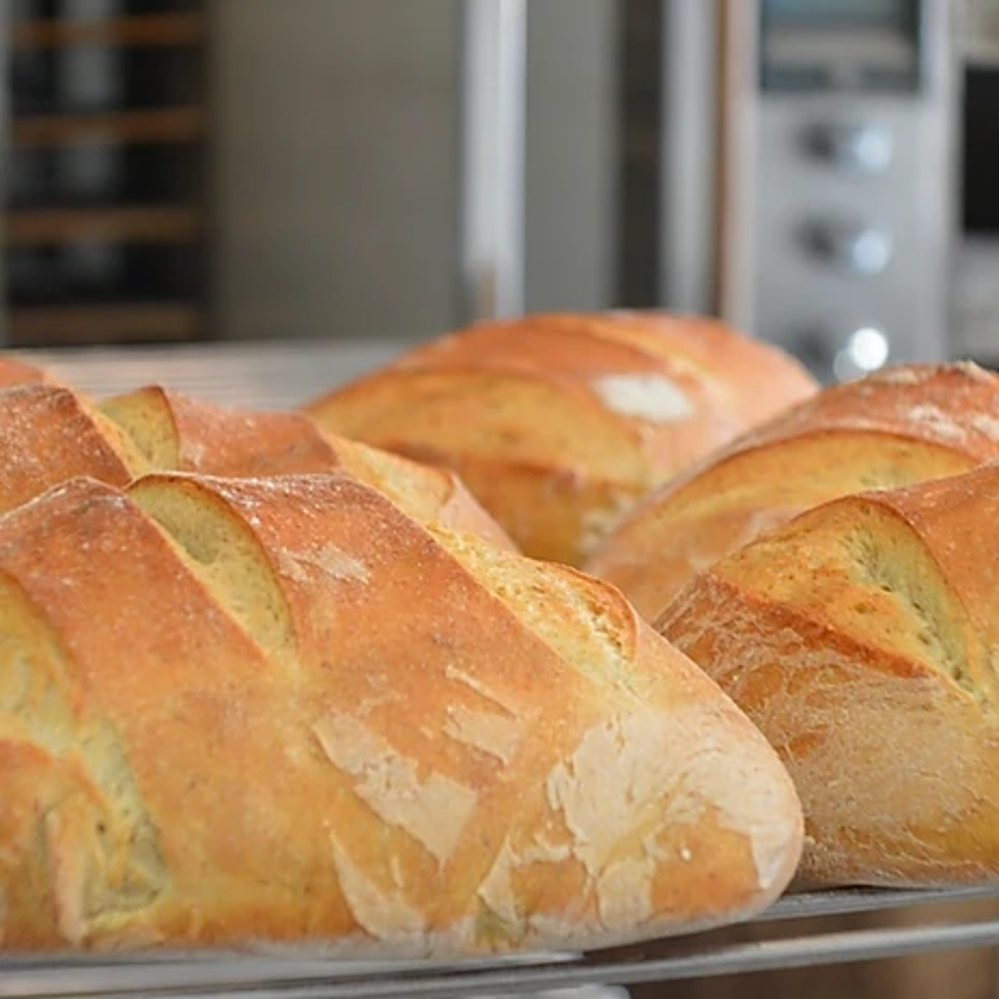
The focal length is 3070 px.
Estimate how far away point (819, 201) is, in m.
2.157
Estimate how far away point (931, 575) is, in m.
1.166
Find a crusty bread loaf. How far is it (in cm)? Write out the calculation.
Pixel: (569, 412)
Opposite edges: (324, 425), (814, 386)
Apparent size = √((814 - 324)² + (425 - 386)²) = 492 px
Physical size ≈ 22.5 cm
Distance from the camera = focal length · physical size / apparent size = 3070 · 22.5 / 492 = 140.4 cm
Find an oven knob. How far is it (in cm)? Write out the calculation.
Pixel: (842, 349)
Opposite edges: (795, 352), (890, 349)
Apparent size = √((890 - 795)² + (352 - 349)²) = 95 px
Physical size ≈ 6.7 cm
Distance from the camera = focal length · physical size / apparent size = 3070 · 6.7 / 95 = 216.5 cm
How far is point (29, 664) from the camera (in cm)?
110.9
